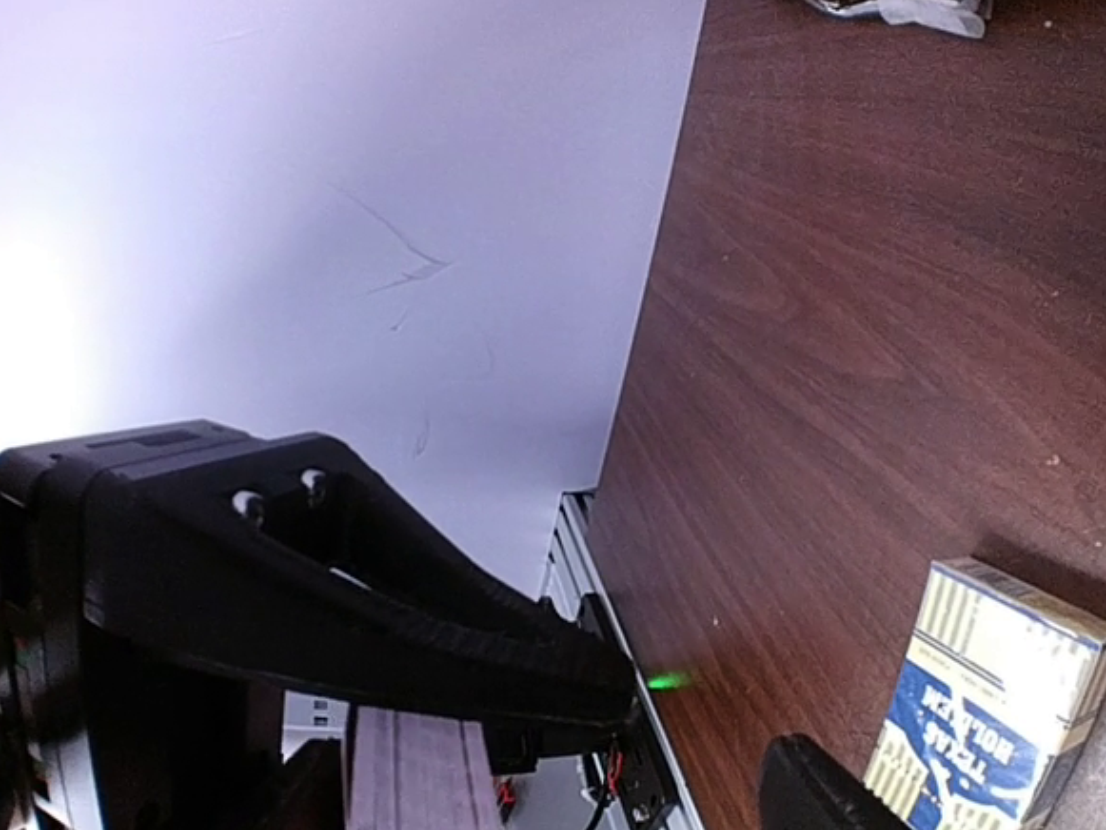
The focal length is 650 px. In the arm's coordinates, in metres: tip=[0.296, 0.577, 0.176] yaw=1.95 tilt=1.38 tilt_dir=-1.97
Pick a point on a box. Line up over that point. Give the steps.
Box: pixel (1006, 676)
Spot straight below the gripper: (558, 778)
Error right in the image ≈ -0.016 m (measured in the arm's xy plane; from this camera angle, the point appears right of the landing spot)
Error up in the image ≈ 0.002 m
Image right, in the arm's axes = (cos(yaw), sin(yaw)) = (cos(1.95), sin(1.95)) = (-0.370, 0.929)
Image up, in the arm's axes = (-sin(yaw), cos(yaw)) = (-0.929, -0.370)
Move = error right · image right + error up · image up = -0.016 · (-0.370, 0.929) + 0.002 · (-0.929, -0.370) = (0.004, -0.016) m
New position = tip + move = (0.296, 0.577) + (0.004, -0.016) = (0.300, 0.561) m
Length of the move = √(0.004² + (-0.016)²) = 0.016 m
Already lined up (within 0.02 m)? 0.016 < 0.02, so yes
